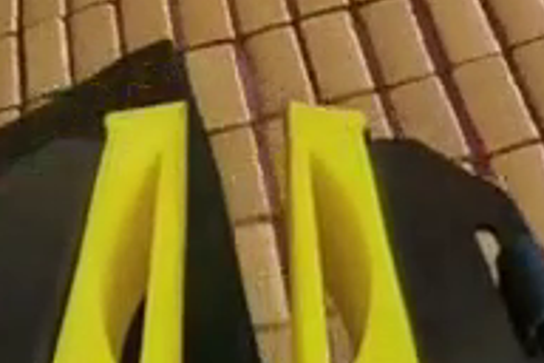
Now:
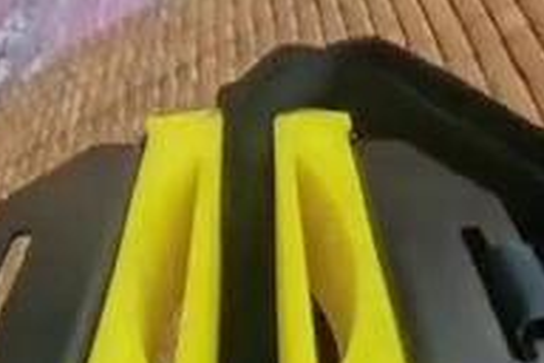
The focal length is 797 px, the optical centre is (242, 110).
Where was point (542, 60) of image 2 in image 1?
out of view
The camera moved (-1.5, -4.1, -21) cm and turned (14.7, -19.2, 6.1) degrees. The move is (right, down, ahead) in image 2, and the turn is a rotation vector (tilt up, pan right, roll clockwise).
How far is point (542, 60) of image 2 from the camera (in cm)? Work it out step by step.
In image 1: out of view, so can't triangulate
Depth ≈ 60.1 cm
